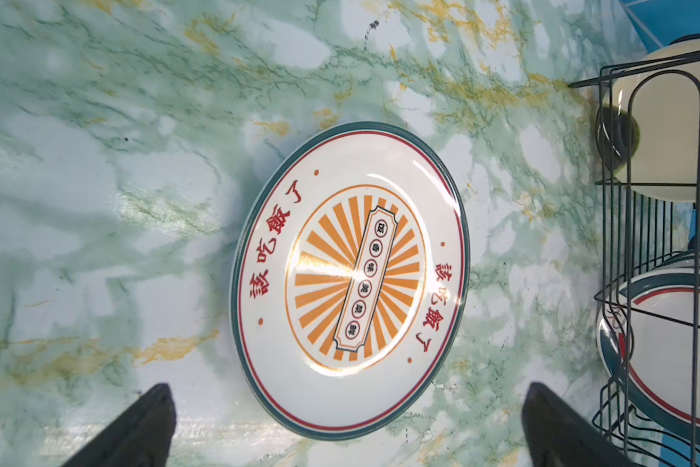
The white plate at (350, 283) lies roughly 13.2 centimeters from the fingertips.
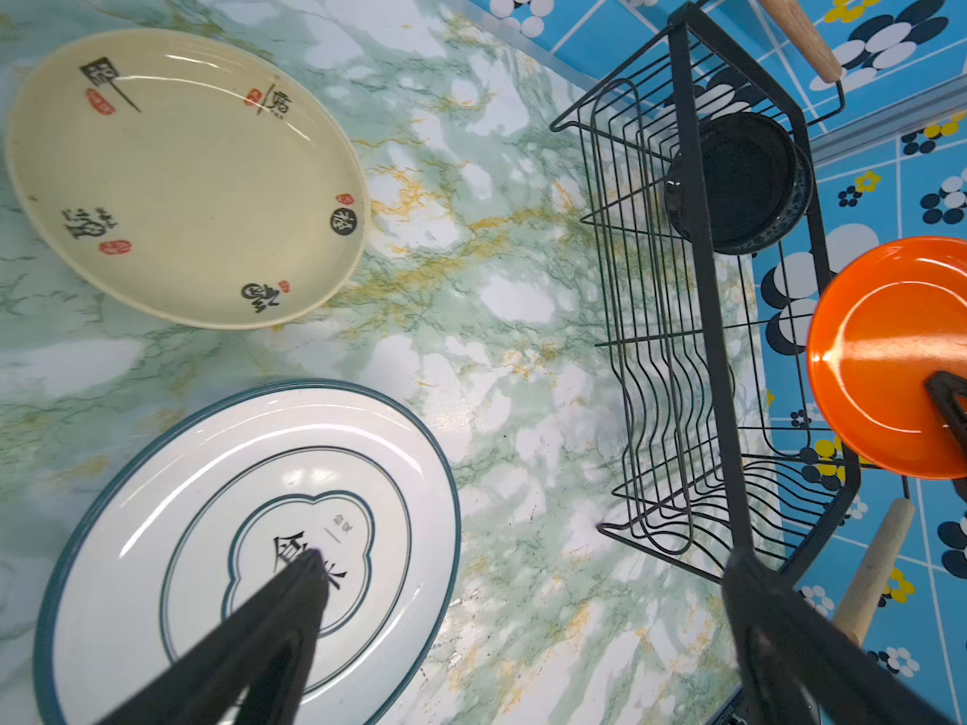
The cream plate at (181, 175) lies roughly 26.8 centimeters from the fingertips.
